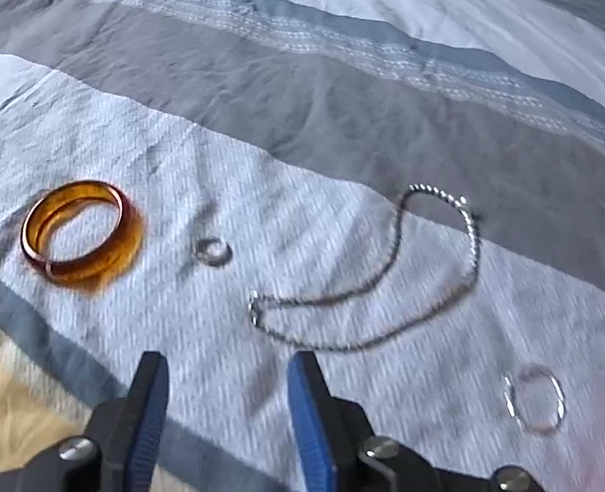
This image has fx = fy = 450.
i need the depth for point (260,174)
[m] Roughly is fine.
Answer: 0.29m
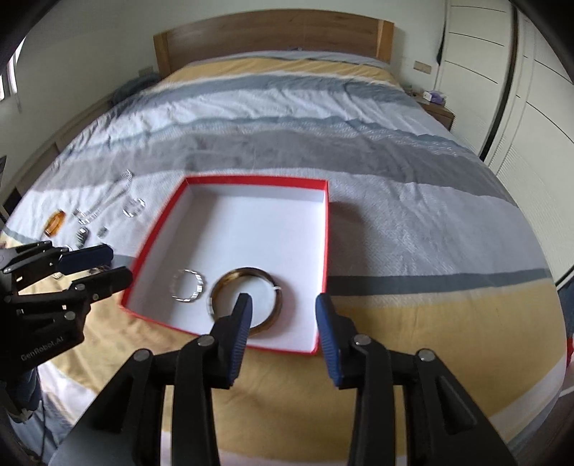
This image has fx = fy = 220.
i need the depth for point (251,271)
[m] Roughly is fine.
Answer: 0.23m
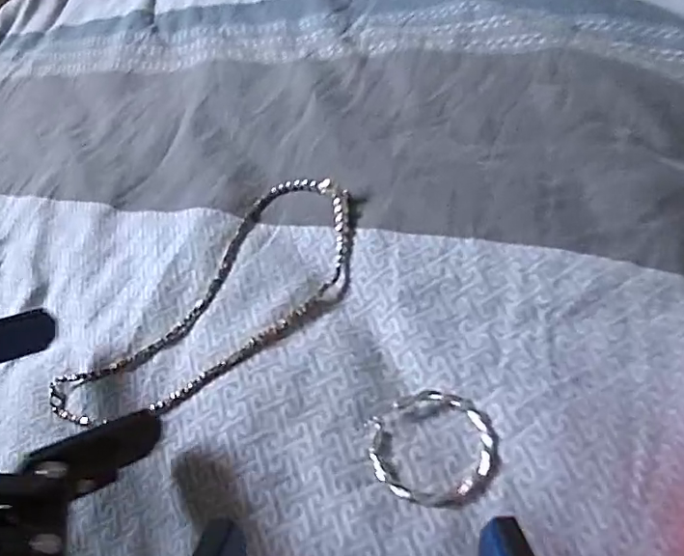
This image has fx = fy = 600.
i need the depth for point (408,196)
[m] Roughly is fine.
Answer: 0.25m
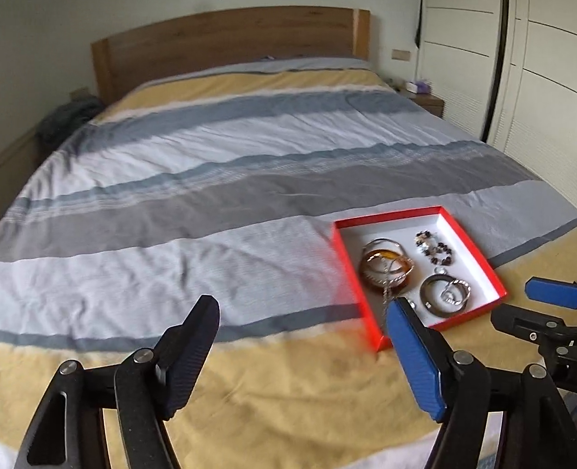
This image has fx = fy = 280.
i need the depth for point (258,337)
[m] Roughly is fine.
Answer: 0.31m
